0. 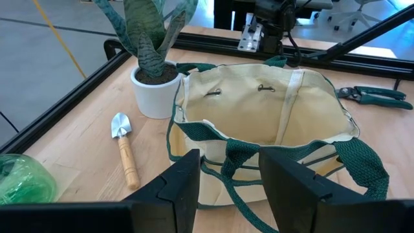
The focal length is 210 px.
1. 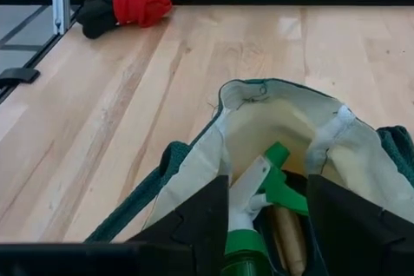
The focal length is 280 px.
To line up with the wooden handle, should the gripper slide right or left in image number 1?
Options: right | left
right
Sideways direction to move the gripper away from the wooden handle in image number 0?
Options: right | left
right
